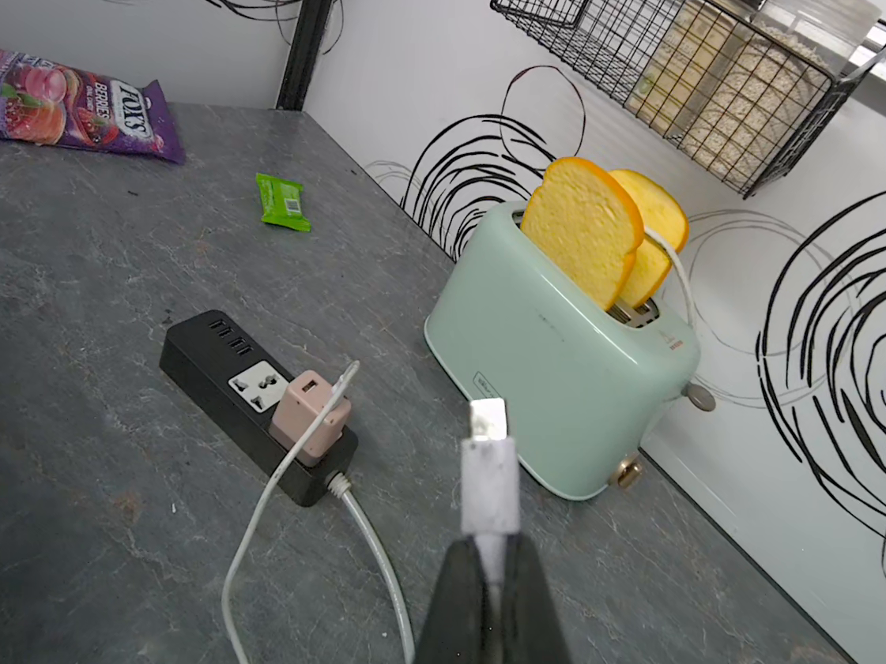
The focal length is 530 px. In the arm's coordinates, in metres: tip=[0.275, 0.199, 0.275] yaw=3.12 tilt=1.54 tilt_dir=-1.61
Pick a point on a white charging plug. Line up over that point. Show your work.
White charging plug: at (487, 464)
Spot straight below the gripper: (493, 564)
Gap right in the picture ≈ -0.008 m
Gap up in the picture ≈ 0.007 m
Picture right, in the arm's axes = (cos(yaw), sin(yaw)) = (cos(3.12), sin(3.12)) = (-1.000, 0.022)
Picture up, in the arm's axes = (-sin(yaw), cos(yaw)) = (-0.022, -1.000)
Move = gap right * picture right + gap up * picture up = -0.008 * (-1.000, 0.022) + 0.007 * (-0.022, -1.000) = (0.008, -0.007) m
Target = tip + move = (0.275, 0.199) + (0.008, -0.007) = (0.283, 0.192) m
Distance to move = sqrt(0.008^2 + (-0.007)^2) = 0.011 m
Lined up before the move (within 0.02 m)? 0.011 < 0.02, so yes
